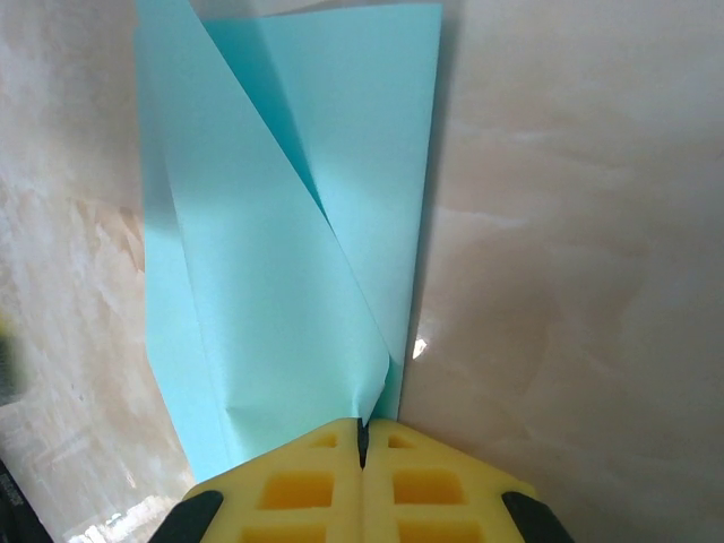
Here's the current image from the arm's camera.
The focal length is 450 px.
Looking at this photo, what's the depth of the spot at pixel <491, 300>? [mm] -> 72mm
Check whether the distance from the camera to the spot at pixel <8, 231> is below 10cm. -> no
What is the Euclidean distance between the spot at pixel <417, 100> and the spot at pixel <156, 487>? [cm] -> 18.0cm
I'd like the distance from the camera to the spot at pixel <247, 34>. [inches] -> 3.5in
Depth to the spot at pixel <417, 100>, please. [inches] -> 2.8in
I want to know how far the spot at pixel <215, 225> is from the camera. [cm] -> 10.0cm
